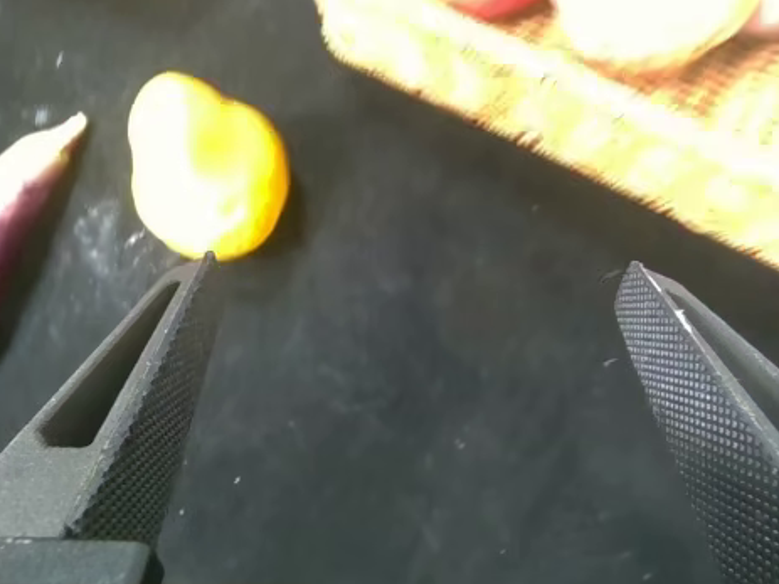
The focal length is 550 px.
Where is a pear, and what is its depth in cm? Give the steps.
Position in the image: (209, 165)
Opposite edges: (132, 165), (288, 165)
Apparent size = 288 - 132 = 156 px
True size ≈ 6.9 cm
Depth = focal length · true size / apparent size = 550 · 6.9 / 156 = 24.3 cm
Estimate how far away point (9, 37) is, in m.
0.333
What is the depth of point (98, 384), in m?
0.090
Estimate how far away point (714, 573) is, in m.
0.225
